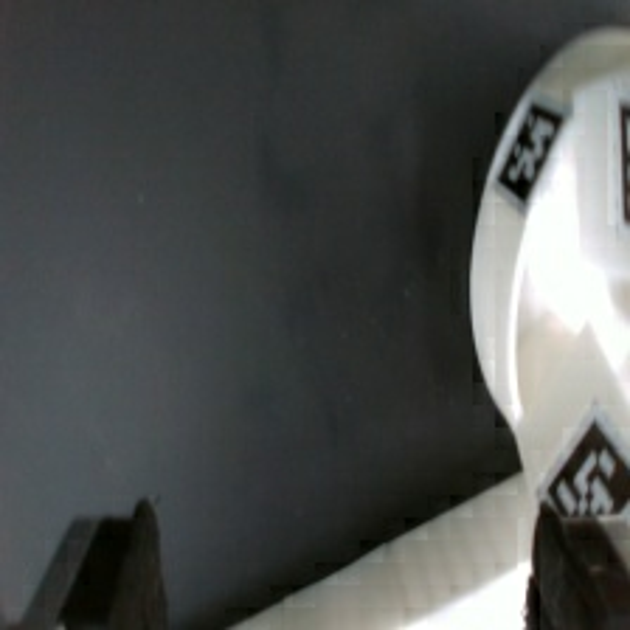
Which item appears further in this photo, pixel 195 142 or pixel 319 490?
pixel 319 490

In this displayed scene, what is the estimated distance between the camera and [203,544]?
0.662 ft

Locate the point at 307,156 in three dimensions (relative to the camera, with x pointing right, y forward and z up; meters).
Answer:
(-0.004, 0.170, 0.033)

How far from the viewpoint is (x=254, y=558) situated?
20.6cm

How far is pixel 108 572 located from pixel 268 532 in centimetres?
13.9

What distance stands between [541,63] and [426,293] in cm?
6.6

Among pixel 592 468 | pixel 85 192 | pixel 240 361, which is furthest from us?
pixel 240 361

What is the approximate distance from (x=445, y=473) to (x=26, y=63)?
19.2 centimetres

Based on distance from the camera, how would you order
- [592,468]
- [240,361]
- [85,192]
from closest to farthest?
[592,468], [85,192], [240,361]

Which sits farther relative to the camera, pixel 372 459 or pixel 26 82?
pixel 372 459

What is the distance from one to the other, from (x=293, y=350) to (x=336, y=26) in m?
0.074

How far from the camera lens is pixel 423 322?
19.0cm

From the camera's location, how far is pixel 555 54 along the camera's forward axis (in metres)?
0.173

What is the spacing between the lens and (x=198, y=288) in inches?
6.96

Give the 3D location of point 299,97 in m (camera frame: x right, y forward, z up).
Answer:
(-0.007, 0.166, 0.045)

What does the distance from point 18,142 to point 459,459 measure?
0.193 meters

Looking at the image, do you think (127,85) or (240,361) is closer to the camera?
(127,85)

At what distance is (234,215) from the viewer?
0.172 metres

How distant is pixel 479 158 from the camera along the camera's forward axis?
178 mm

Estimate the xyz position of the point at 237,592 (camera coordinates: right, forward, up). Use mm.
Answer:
(-38, 209, -75)

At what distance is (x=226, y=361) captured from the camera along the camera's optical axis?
184mm

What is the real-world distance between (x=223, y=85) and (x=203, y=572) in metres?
0.123

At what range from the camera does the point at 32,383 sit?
0.178 meters
